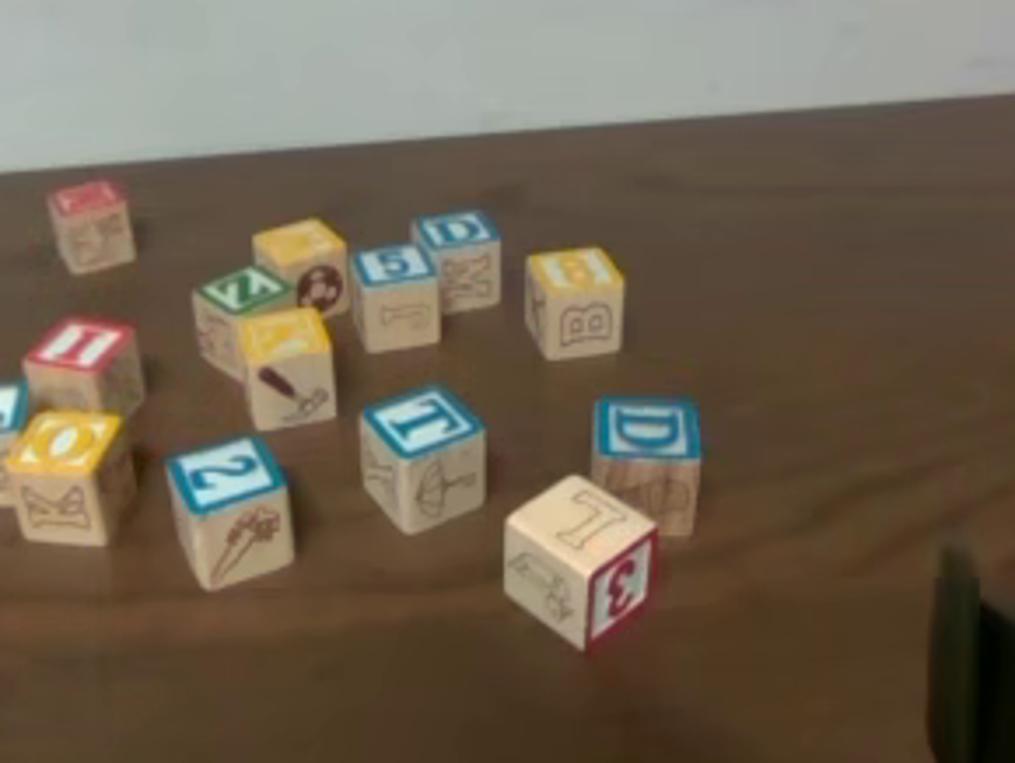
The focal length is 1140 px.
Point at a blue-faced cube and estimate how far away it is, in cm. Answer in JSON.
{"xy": [421, 435], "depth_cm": 34.8}
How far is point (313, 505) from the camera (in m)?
0.369
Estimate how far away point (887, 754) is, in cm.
27.6
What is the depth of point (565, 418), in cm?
40.0
